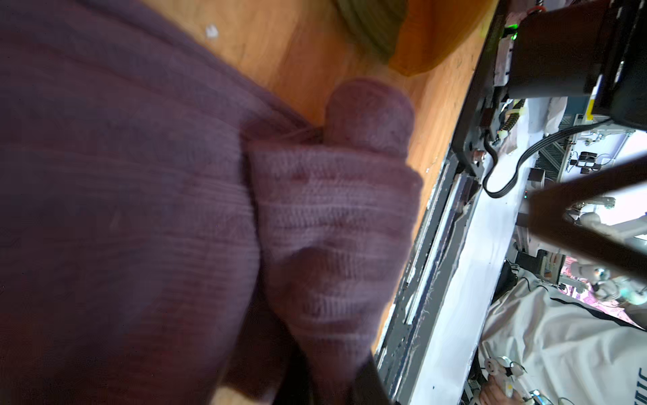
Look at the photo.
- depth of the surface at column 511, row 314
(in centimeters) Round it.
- 72cm
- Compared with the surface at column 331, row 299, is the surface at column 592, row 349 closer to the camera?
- no
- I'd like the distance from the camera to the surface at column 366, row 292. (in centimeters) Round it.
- 6cm
